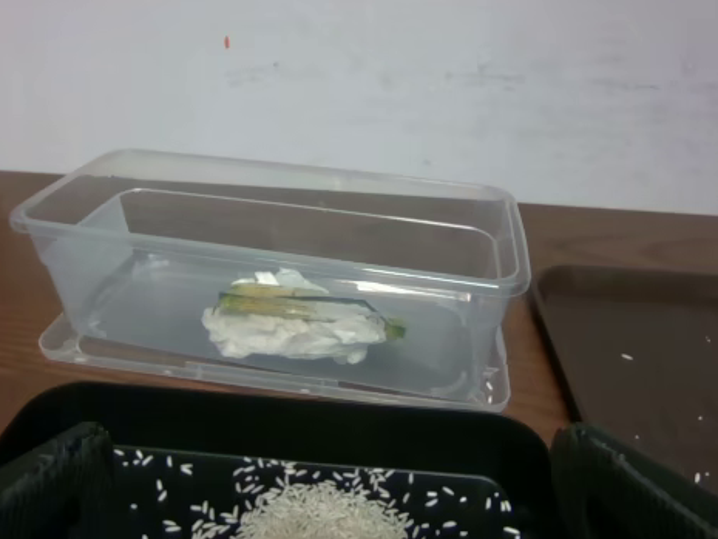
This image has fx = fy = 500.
**The spot at [399, 247]: more than 30 cm from the lens or not? Answer in JSON.**
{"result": true}

**The spot at [548, 274]: more than 86 cm from the lens or not? Answer in JSON.**
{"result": false}

**The spot at [664, 428]: more than 20 cm from the lens or not? Answer in JSON.**
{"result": true}

**The spot at [116, 522]: more than 37 cm from the lens or not? Answer in JSON.**
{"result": false}

**The spot at [223, 448]: more than 50 cm from the lens or not? Answer in JSON.**
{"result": false}

